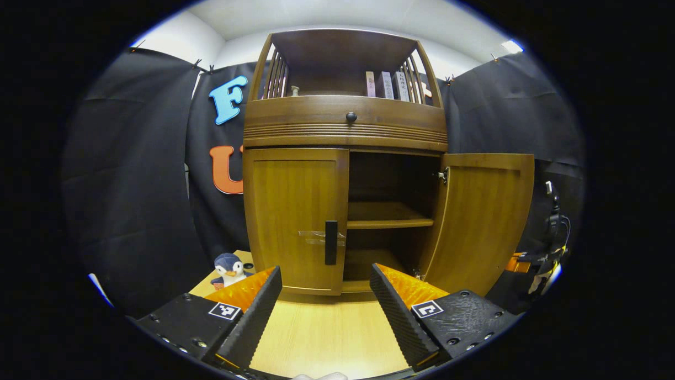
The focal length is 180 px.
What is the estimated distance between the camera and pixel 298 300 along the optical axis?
0.51 meters

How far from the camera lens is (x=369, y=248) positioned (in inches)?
31.20

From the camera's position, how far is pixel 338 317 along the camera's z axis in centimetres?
42.6

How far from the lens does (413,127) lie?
39.6 centimetres

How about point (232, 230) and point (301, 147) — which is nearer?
point (301, 147)

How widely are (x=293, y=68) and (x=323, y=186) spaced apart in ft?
2.32

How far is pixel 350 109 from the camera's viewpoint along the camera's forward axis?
390 mm

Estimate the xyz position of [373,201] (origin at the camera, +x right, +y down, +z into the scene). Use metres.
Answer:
(0.150, 0.053, 0.724)

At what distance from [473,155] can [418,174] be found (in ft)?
0.90

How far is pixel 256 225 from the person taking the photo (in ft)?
1.42

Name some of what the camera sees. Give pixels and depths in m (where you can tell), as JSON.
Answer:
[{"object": "tabletop", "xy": [331, 332]}, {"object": "toy penguin", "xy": [229, 269], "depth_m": 0.423}, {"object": "dark handle", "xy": [331, 242], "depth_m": 0.424}]

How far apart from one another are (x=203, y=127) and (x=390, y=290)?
3.689ft

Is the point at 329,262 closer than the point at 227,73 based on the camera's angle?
Yes

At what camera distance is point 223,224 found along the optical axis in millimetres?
840

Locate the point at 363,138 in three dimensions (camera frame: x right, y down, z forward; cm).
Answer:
(6.3, -13.8, 39.8)

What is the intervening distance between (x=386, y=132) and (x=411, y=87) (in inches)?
16.26

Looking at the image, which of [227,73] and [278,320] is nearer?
[278,320]

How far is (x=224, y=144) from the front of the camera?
30.57 inches
